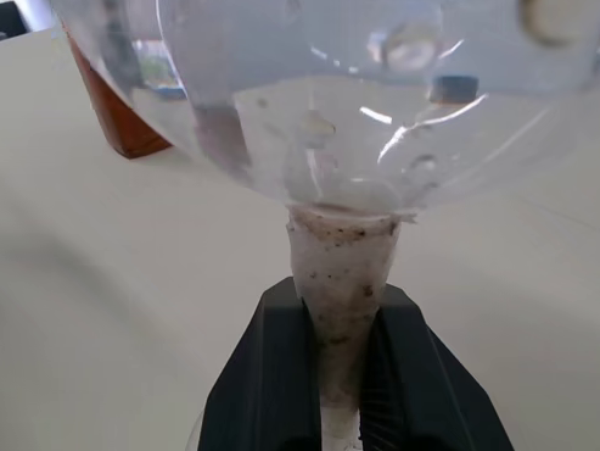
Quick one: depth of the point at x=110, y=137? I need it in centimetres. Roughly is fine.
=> It's about 29 centimetres away.
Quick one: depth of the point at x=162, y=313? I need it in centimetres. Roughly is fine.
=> It's about 19 centimetres away.
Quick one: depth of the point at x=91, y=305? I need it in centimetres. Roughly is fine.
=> It's about 20 centimetres away.
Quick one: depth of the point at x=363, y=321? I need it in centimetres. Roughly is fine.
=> It's about 7 centimetres away.
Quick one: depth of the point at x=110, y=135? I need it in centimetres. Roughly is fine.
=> It's about 29 centimetres away.
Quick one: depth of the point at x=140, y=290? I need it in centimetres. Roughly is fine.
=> It's about 20 centimetres away.
